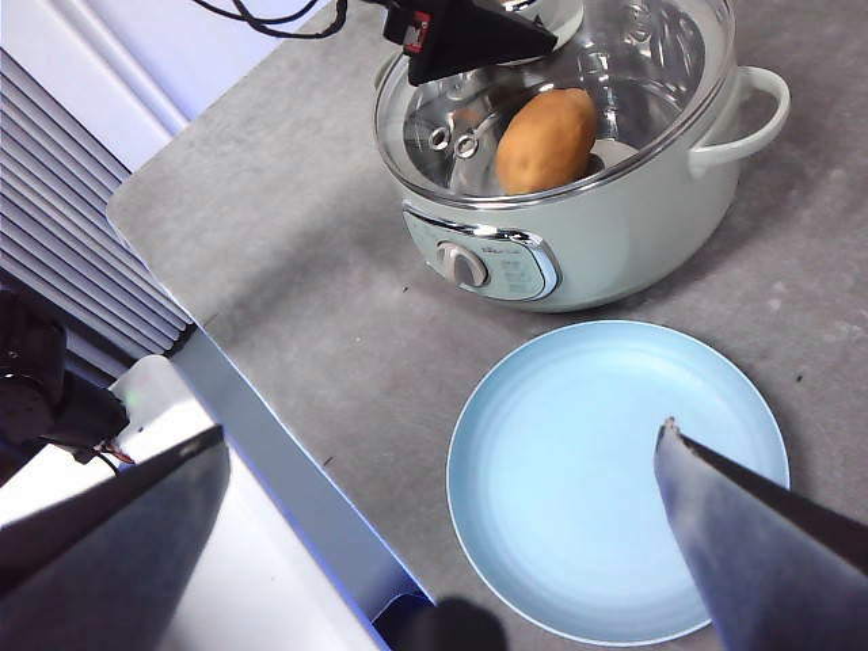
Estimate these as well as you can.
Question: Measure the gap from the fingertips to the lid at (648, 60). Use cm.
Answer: around 42.2 cm

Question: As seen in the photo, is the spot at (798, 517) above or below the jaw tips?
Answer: below

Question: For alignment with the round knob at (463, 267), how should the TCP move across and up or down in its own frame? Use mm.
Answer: 13 mm to the right, then 41 mm down

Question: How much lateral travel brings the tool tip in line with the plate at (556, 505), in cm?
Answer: 7.1 cm to the right

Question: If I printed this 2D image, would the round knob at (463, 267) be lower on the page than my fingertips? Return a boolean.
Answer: false

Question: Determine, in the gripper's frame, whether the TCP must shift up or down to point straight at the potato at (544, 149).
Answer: up

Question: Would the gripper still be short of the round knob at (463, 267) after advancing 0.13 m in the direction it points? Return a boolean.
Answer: true

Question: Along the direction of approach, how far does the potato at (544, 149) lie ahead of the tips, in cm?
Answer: around 31.8 cm

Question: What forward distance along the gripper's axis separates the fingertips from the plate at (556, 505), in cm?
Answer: around 20.5 cm

